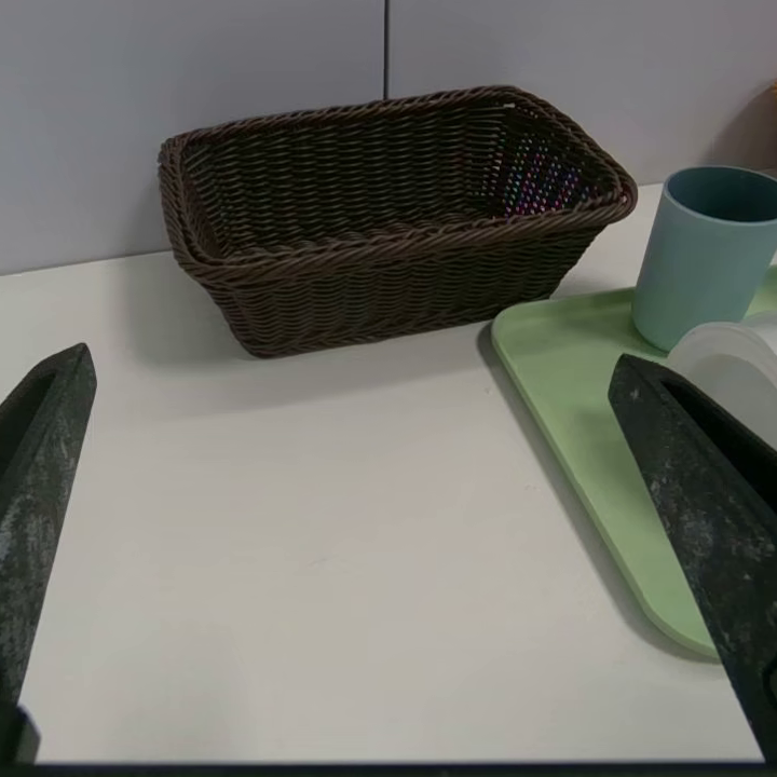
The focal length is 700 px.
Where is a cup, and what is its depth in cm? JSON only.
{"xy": [679, 295], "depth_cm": 42.8}
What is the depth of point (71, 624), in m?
0.351
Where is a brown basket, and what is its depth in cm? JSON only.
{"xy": [386, 217], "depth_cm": 59.0}
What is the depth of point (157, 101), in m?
0.521
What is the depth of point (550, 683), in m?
0.311
